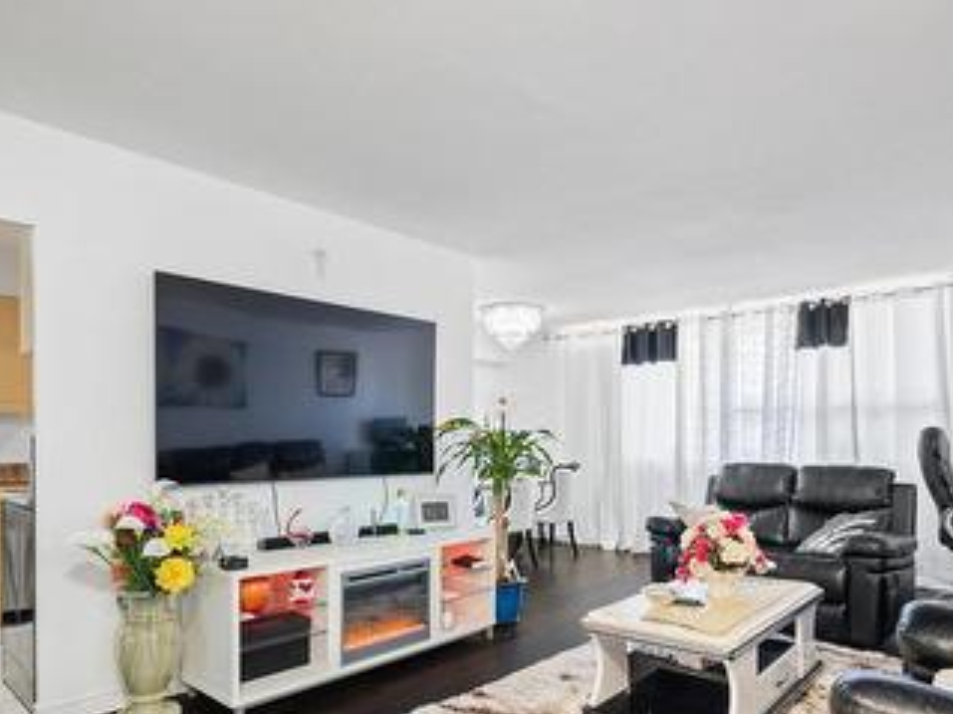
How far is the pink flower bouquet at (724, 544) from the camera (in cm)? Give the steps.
Opposite edges: (676, 564), (774, 564)
Physical span ≈ 39.3 cm
Span in the image = 774 - 676 = 98 px
Focal length ≈ 650 px
Distance = focal length · physical span / span in the image = 650 · 39.3 / 98 = 260.7 cm
